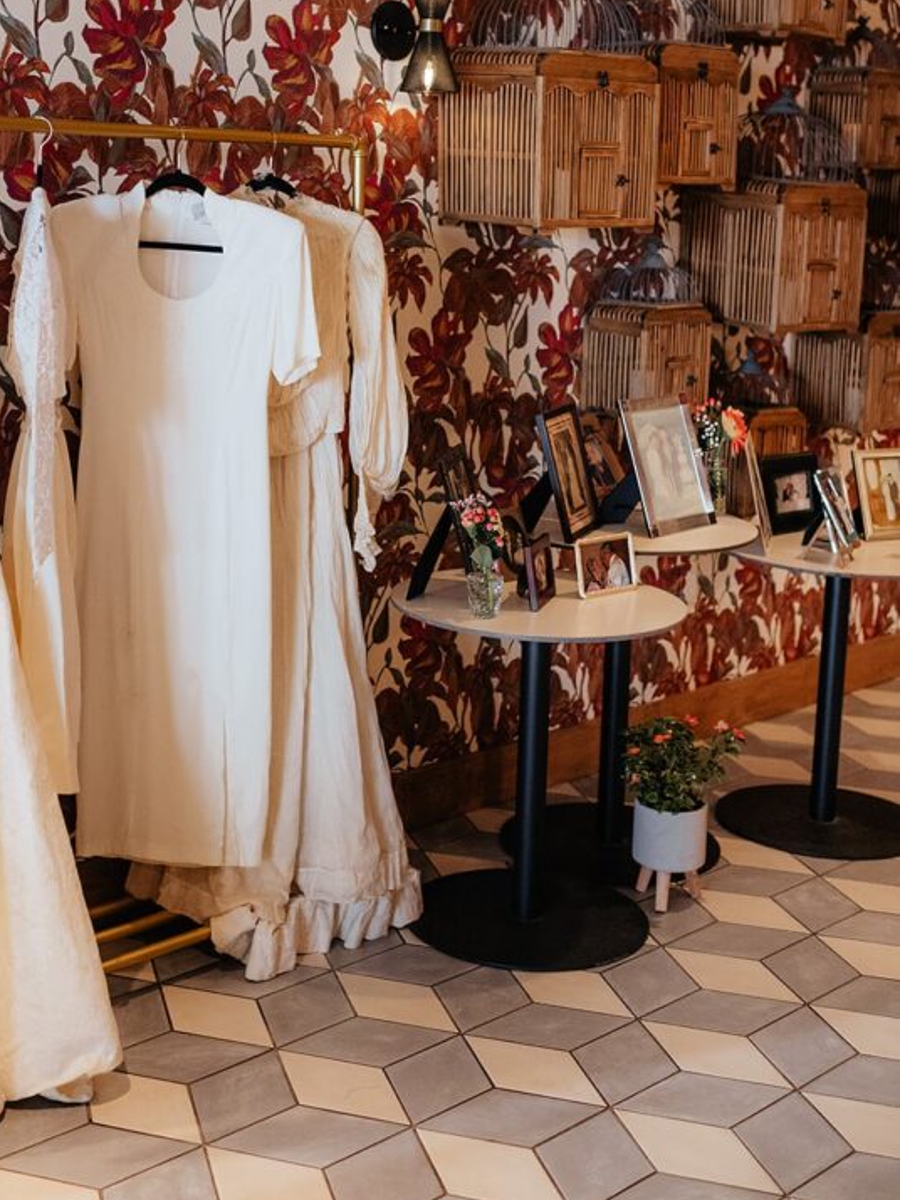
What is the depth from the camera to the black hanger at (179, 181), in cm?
325.8
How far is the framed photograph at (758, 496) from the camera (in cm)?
423.0
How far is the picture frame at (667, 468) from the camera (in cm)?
399.0
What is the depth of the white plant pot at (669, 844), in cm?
362.5
